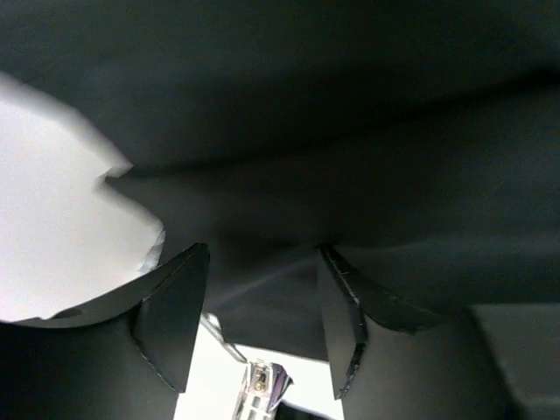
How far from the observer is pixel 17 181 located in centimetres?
18.2

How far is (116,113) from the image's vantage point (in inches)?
5.46

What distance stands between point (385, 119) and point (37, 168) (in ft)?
0.618

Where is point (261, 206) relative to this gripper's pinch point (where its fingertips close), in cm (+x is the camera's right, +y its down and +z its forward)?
(0.0, -2.0, 0.0)

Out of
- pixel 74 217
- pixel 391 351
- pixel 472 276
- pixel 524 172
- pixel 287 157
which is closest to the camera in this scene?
pixel 391 351

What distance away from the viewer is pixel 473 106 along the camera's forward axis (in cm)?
8.9

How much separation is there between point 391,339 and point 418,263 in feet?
0.356

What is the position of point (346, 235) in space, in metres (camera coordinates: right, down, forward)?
(0.031, 0.010, 0.146)

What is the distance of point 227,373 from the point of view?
18.16 inches

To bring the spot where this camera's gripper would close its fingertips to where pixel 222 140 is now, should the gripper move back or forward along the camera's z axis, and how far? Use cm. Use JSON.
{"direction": "back", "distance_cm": 2.1}

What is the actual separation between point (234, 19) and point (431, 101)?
57mm

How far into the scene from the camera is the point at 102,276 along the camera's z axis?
0.801 ft

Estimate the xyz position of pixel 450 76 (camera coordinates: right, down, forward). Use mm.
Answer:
(44, -34, 85)

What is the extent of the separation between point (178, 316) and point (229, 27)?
0.275ft

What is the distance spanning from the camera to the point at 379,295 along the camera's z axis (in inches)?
3.50

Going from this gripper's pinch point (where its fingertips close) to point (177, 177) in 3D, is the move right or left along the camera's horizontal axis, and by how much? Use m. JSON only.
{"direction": "left", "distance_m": 0.038}

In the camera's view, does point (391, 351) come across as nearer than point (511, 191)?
Yes

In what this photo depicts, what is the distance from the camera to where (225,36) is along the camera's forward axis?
0.094 metres

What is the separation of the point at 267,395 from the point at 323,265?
1.310 ft

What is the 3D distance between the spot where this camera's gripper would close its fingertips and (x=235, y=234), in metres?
0.028

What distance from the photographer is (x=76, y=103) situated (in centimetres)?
14.2

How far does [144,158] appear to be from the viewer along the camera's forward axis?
156 millimetres

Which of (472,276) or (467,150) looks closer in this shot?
(467,150)

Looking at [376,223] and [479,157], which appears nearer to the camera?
[479,157]

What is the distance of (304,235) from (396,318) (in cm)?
8.6

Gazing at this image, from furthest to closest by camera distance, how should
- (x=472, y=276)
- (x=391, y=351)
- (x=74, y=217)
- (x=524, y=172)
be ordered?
(x=74, y=217)
(x=472, y=276)
(x=524, y=172)
(x=391, y=351)

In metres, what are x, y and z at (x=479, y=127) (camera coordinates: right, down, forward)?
(0.056, -0.023, 0.092)
